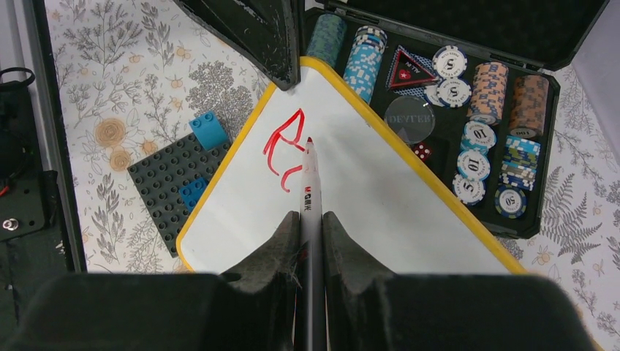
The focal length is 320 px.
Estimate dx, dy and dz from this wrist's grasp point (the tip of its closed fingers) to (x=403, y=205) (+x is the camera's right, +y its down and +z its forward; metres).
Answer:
(0.056, -0.002, 0.044)

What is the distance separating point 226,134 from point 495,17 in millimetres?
366

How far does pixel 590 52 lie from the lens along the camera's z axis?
43.5cm

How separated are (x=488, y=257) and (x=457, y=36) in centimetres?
32.0

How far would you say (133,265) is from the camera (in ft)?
1.24

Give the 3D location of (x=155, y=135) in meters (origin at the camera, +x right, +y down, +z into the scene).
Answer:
(-0.205, -0.057, 0.410)

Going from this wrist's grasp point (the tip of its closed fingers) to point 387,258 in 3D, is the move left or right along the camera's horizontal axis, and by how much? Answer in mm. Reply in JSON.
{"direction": "right", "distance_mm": 51}

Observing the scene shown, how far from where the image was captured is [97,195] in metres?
0.39

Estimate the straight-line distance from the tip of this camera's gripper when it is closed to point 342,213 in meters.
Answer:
0.07

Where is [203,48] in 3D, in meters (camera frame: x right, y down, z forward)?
(-0.152, -0.181, 0.436)

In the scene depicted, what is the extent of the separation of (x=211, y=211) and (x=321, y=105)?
0.529 ft

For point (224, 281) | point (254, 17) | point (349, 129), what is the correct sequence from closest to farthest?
point (224, 281) < point (254, 17) < point (349, 129)

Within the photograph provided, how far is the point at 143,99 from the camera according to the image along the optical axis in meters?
0.42

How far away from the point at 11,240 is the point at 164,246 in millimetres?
182

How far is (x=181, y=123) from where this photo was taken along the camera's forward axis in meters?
0.41

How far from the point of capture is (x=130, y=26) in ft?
1.44

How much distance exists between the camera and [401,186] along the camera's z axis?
0.19m

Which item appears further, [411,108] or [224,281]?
[411,108]

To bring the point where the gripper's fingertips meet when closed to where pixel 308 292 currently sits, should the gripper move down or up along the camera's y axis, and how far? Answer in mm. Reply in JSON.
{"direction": "down", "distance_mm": 17}

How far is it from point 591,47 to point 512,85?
162 mm

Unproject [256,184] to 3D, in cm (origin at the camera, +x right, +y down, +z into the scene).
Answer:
(-4.5, 0.4, 25.4)

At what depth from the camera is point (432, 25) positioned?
0.39 metres

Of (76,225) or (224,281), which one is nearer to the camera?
(224,281)

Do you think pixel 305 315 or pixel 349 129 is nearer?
pixel 305 315

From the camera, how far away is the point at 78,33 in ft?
1.43

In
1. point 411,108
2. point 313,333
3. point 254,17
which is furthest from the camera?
point 411,108

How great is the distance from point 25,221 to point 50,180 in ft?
0.18
